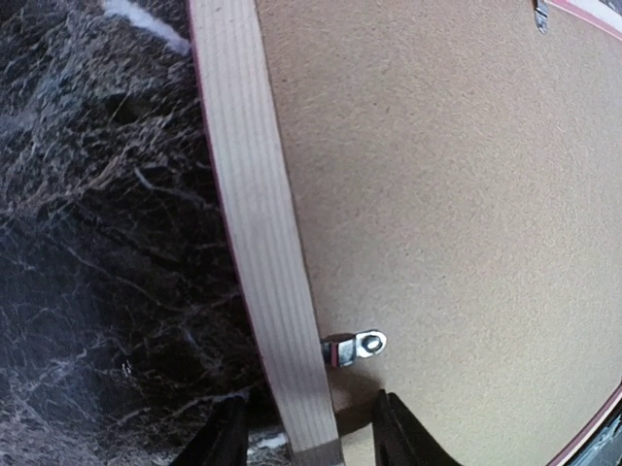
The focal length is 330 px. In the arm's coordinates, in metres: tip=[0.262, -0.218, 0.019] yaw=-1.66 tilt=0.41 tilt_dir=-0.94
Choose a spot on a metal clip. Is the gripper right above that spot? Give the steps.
Metal clip: at (342, 349)
Spot straight below the gripper: (310, 410)
Gap right in the image ≈ 0.011 m
Gap up in the image ≈ 0.019 m
Image right, in the arm's axes = (cos(yaw), sin(yaw)) = (cos(-1.66), sin(-1.66)) = (-0.089, -0.996)
Image up, in the arm's axes = (-sin(yaw), cos(yaw)) = (0.996, -0.089)
Move = gap right × image right + gap up × image up = 0.011 × (-0.089, -0.996) + 0.019 × (0.996, -0.089) = (0.018, -0.013) m
Target = tip + move = (0.262, -0.218) + (0.018, -0.013) = (0.280, -0.231) m
Length of the move = √(0.018² + (-0.013)²) = 0.022 m
Lined up (within 0.02 m)? 0.022 ≥ 0.02, so no
